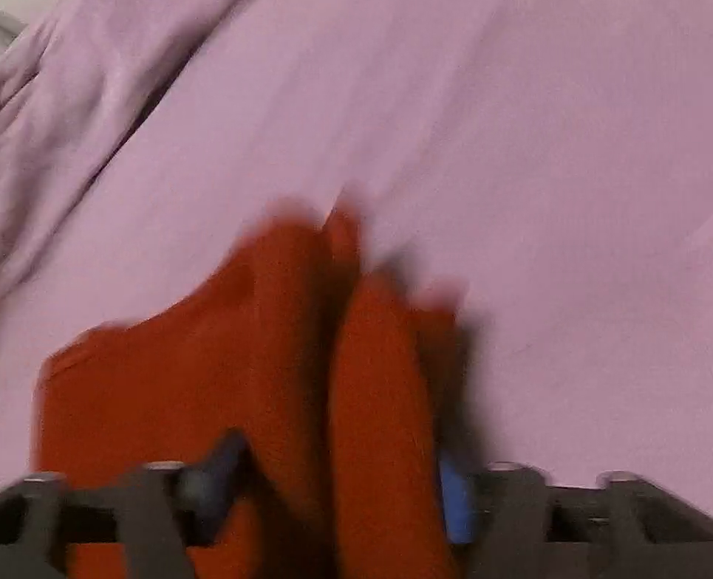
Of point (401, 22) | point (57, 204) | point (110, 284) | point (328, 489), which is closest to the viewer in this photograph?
point (328, 489)

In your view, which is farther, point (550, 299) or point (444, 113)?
point (444, 113)

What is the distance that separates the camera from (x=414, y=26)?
0.29 m

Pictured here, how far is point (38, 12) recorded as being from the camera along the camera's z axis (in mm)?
1765

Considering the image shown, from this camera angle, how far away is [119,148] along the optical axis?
2.027 ft

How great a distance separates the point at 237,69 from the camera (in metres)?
0.45

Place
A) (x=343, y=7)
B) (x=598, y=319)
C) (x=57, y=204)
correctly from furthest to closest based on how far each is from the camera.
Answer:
1. (x=57, y=204)
2. (x=343, y=7)
3. (x=598, y=319)

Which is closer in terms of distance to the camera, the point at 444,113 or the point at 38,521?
the point at 38,521

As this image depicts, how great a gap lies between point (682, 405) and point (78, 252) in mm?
612

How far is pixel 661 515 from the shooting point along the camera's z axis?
0.07 m

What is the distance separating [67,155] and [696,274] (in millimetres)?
737

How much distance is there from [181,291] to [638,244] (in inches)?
11.22

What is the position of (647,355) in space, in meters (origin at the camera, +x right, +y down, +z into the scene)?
(0.088, 0.019, 0.148)

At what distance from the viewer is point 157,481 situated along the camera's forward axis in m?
0.09

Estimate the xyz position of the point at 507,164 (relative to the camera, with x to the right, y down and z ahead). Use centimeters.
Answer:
(6.1, -5.1, 21.2)

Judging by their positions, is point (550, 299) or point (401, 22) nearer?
point (550, 299)

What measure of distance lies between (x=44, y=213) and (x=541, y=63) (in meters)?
0.71

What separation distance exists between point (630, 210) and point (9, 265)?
861 mm

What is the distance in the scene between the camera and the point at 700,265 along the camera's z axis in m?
0.14

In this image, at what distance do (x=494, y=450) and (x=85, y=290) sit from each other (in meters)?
0.47

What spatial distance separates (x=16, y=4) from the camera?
5.583 ft

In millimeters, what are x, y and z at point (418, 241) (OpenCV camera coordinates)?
(26, -20, 229)

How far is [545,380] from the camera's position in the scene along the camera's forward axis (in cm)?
16.8
